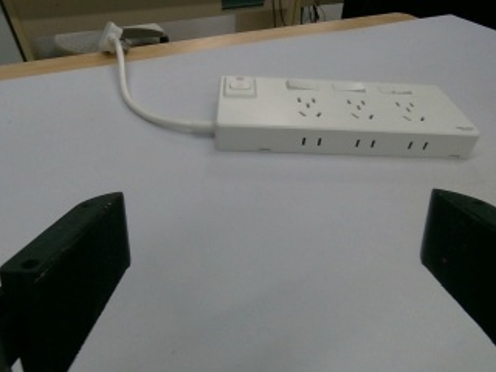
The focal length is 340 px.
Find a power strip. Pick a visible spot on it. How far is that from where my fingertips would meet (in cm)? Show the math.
Where the fingertips would meet: at (267, 208), depth: about 11.4 cm
Power strip: at (344, 117), depth: about 27.6 cm
Ahead = object depth - fingertip depth = 27.6 - 11.4 = 16.2 cm
Right of the fingertips: about 7.7 cm
Down from the fingertips: about -6.4 cm
Straight-line distance = sqrt(ahead^2 + right^2 + down^2) = sqrt(16.2^2 + 7.7^2 + (-6.4)^2) = 19.0 cm
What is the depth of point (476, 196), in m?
0.25
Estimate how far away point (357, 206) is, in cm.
23.7
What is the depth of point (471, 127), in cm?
27.3
